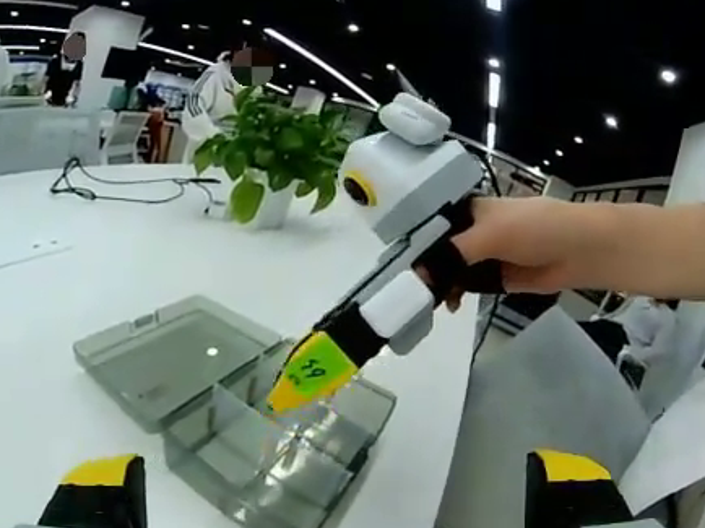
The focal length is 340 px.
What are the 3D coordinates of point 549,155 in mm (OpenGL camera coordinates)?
(3369, 1957, -4969)

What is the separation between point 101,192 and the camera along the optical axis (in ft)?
2.108

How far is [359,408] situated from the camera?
282 millimetres

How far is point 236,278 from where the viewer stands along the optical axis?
0.477 metres

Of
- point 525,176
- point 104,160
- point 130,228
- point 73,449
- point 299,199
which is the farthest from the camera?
point 525,176

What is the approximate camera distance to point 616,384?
23.2cm

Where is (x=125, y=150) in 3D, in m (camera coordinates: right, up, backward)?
(-1.903, 1.049, -2.359)

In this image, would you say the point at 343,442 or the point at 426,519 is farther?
the point at 343,442

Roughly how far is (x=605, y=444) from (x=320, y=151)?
0.671m

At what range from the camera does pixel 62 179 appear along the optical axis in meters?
0.642

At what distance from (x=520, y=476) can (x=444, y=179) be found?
243 mm

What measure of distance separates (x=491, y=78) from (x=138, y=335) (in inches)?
194.63

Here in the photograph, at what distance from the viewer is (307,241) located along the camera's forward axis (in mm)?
764

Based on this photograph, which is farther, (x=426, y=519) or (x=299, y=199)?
(x=299, y=199)

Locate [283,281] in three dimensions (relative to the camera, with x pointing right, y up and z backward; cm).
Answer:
(-10.7, -2.7, -52.5)

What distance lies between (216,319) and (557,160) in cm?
621.2

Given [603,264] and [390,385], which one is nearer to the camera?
[603,264]

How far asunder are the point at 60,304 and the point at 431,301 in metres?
0.374

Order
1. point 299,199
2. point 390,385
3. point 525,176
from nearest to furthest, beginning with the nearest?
point 390,385 → point 299,199 → point 525,176

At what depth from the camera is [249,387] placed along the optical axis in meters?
0.261

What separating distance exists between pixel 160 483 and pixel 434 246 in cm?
22.7

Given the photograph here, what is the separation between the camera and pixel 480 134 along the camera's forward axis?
17.485 feet

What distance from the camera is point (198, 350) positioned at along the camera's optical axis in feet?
0.904
